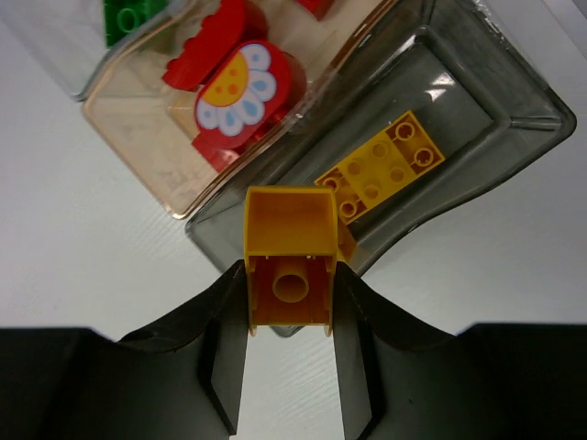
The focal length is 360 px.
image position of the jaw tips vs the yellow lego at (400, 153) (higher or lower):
lower
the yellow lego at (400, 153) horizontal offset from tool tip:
5.6 centimeters right
